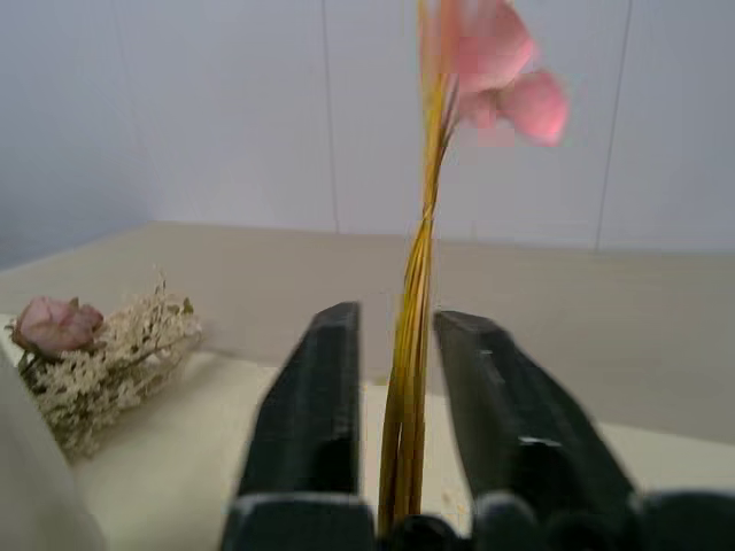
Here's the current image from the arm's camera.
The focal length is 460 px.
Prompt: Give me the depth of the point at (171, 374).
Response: Somewhere near 35 centimetres.

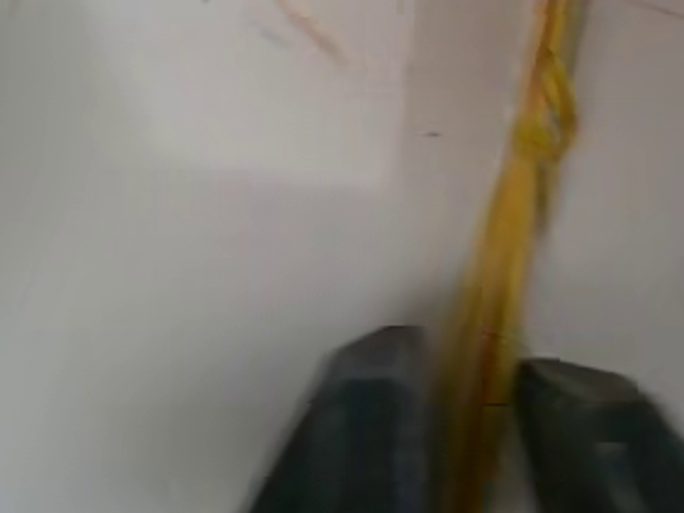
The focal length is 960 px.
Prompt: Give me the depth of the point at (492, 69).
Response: Somewhere near 11 centimetres.

